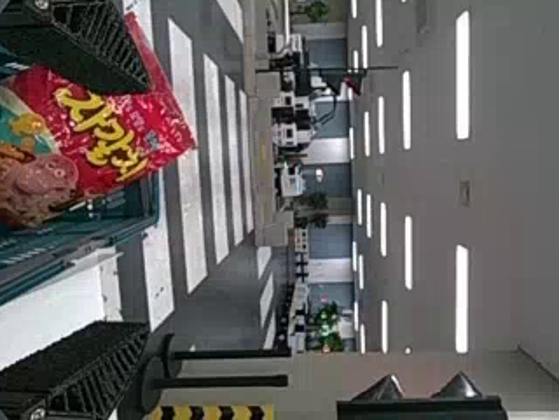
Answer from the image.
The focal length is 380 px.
> I'm trying to tell which is farther from the camera, the red snack bag at (x=114, y=139) or pixel (x=462, y=112).
pixel (x=462, y=112)
> I'm trying to tell which is farther from the camera, pixel (x=205, y=321) or pixel (x=547, y=18).
pixel (x=205, y=321)
> I'm trying to tell which is farther from the camera, pixel (x=336, y=343) or pixel (x=168, y=203).
pixel (x=336, y=343)
> I'm trying to tell which is farther from the camera, pixel (x=383, y=179) or pixel (x=341, y=177).
pixel (x=341, y=177)
